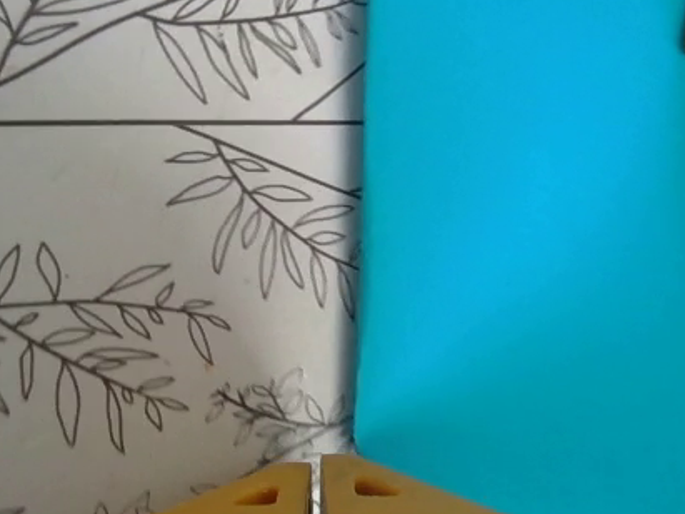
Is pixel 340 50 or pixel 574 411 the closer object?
pixel 340 50

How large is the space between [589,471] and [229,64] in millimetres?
110

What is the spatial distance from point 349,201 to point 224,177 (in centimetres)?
2.0

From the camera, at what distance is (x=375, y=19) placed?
0.086 meters

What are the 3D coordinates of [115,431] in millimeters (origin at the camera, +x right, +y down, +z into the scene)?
(-28, 21, 79)

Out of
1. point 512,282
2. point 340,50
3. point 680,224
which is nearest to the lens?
point 340,50

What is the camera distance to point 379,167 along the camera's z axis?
0.092 meters

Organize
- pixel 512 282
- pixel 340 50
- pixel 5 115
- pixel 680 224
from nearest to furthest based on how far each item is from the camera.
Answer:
pixel 5 115, pixel 340 50, pixel 512 282, pixel 680 224

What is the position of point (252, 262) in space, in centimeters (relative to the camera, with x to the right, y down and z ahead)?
(-1.2, 0.1, 8.5)

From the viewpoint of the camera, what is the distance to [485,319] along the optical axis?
0.112 m

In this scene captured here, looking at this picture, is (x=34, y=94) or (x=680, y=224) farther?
(x=680, y=224)

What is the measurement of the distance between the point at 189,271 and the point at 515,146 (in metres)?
0.057

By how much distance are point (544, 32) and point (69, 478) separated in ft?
0.305

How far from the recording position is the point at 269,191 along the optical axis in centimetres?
8.4

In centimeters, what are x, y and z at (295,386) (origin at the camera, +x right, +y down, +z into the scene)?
(-0.7, 1.9, 9.5)

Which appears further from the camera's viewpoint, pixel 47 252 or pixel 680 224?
pixel 680 224

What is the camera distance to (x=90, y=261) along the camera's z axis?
72mm

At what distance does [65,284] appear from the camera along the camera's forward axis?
0.233 ft

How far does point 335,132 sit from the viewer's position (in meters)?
0.087

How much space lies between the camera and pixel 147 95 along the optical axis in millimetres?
71

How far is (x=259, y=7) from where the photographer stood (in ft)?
0.250

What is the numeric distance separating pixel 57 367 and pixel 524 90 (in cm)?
7.9

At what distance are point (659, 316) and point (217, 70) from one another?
10.9 centimetres
